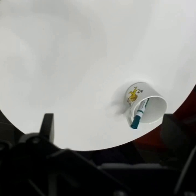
The small white patterned cup near (x=145, y=91) sits 22 inches from the camera.
Ranking the spot at pixel (x=184, y=21) and the spot at pixel (x=147, y=160) by depth, the farther comes out as the spot at pixel (x=147, y=160).
Of the spot at pixel (x=171, y=117) and the pen near (x=140, y=113), the more distant from the viewpoint is the pen near (x=140, y=113).
The spot at pixel (x=173, y=48) has a depth from the camera of 22 inches.
